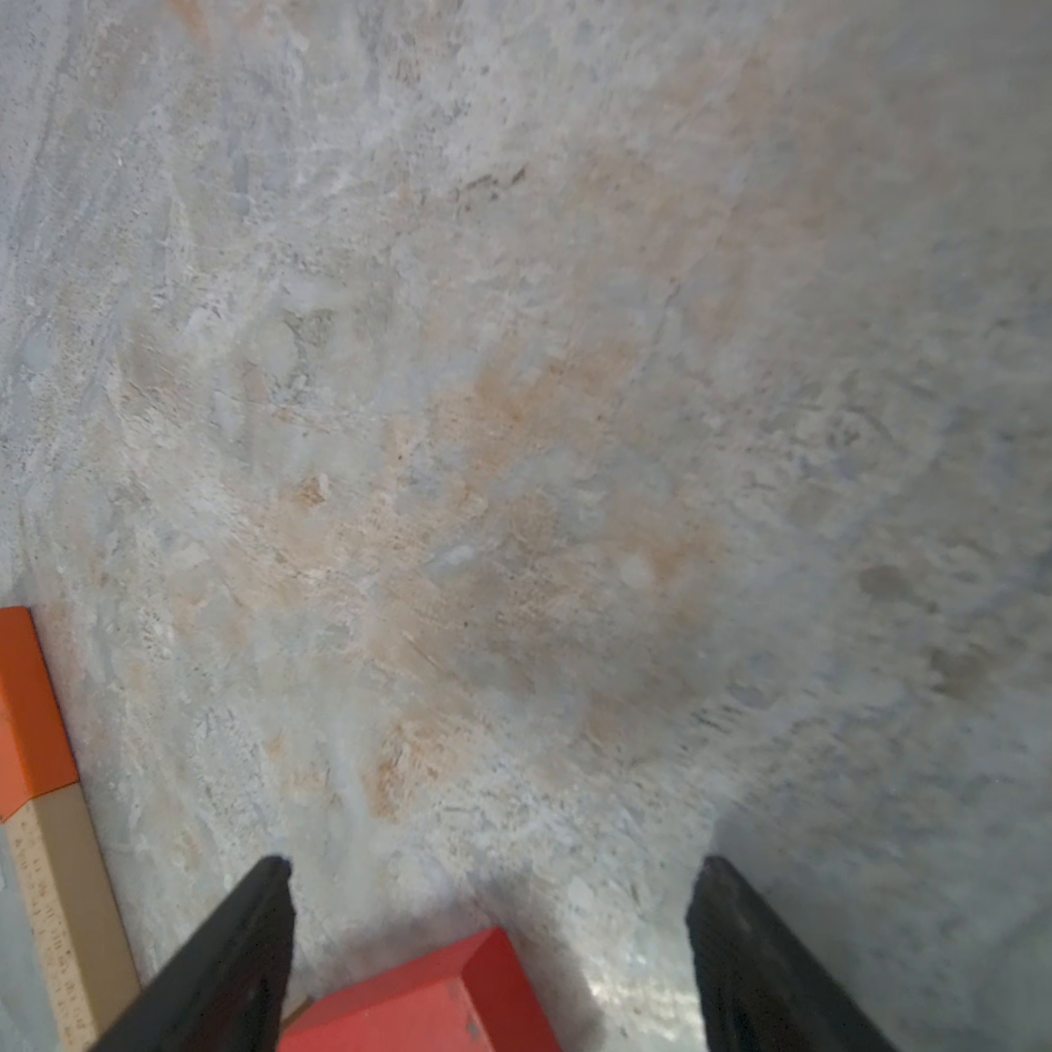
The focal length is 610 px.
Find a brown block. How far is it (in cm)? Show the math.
Position in the image: (85, 966)
Edge pixels: (33, 932), (116, 909)
Size in pixels = √((116 − 33)² + (932 − 909)²) = 86 px
Actual size ≈ 2.6 cm
Depth = focal length × actual size / size in pixels = 610 × 2.6 / 86 = 18.4 cm
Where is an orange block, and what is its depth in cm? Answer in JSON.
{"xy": [6, 686], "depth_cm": 19.6}
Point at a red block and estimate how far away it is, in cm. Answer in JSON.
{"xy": [442, 1023], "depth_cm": 11.0}
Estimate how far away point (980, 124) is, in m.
0.08
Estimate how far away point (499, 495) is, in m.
0.12
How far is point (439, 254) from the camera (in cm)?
11.9
